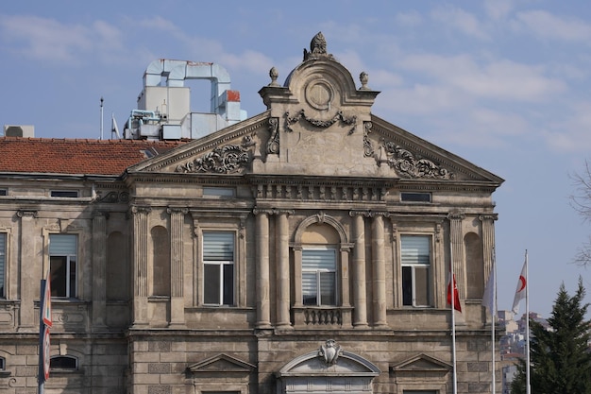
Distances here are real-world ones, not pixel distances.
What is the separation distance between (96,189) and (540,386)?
1931 cm

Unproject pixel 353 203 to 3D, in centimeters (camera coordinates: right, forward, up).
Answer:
(202, 4447, -23)

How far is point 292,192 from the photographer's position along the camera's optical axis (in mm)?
44062

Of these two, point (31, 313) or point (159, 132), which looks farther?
point (159, 132)

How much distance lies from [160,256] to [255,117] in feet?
19.0

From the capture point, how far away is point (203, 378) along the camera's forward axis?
42281 millimetres

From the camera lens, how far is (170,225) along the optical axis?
142 feet

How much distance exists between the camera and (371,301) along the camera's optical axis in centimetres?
4428

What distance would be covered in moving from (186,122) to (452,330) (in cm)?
1789

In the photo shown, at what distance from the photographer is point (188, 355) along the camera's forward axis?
139 feet

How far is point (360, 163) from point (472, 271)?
5.70 meters

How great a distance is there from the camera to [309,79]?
44875 mm

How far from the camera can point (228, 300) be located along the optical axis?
43500mm

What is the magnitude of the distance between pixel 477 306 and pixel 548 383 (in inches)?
268

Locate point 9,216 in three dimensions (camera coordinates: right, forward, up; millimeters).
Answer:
(-9689, 43406, -673)

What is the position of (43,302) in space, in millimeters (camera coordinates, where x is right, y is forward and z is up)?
(-6096, 31000, -2562)

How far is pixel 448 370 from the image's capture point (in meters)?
44.3

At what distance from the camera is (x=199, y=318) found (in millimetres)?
42875

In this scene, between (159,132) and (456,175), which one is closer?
(456,175)

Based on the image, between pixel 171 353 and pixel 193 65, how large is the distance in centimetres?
2295
